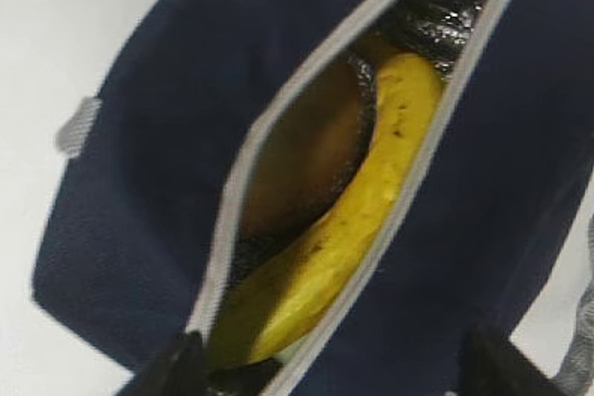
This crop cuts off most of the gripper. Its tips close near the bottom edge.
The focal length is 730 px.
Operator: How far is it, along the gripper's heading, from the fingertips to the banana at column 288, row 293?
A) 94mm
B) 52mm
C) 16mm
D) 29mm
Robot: A)
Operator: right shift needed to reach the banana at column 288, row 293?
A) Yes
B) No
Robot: B)
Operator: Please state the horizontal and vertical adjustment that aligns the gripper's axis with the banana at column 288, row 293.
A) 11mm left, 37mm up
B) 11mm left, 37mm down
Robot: B)
